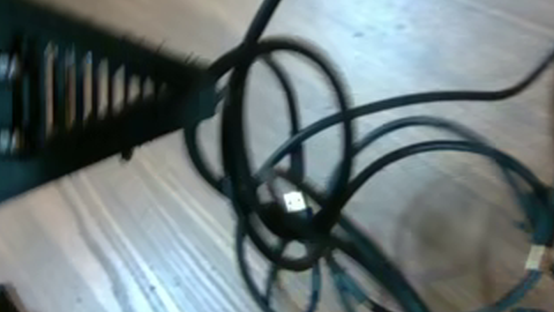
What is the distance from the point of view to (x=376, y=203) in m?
0.40

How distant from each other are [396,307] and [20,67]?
0.29 m

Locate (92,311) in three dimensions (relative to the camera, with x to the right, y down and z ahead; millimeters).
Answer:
(-167, 140, 522)

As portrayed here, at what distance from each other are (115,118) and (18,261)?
492mm

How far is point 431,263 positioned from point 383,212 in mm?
46

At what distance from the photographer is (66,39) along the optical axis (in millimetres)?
158

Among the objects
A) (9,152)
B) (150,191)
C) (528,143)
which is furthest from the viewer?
(150,191)

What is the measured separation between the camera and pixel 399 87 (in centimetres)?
40.2

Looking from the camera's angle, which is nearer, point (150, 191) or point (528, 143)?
point (528, 143)

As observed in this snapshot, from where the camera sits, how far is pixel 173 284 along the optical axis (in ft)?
1.57

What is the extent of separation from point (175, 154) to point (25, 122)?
1.128 feet

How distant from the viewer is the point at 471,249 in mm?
358

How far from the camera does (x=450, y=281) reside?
14.23 inches

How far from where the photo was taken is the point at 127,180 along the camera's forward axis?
0.53m

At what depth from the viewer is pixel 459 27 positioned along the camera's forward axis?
0.39m

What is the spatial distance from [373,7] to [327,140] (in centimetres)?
10.5

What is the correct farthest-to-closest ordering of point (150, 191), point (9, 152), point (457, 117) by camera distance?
point (150, 191) → point (457, 117) → point (9, 152)

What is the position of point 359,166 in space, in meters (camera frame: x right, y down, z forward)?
(0.058, 0.007, 0.408)

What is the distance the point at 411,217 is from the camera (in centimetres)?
38.1

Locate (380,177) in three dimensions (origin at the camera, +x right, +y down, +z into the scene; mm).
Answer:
(71, 14, 398)

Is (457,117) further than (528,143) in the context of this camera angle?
Yes

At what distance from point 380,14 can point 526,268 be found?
0.20m
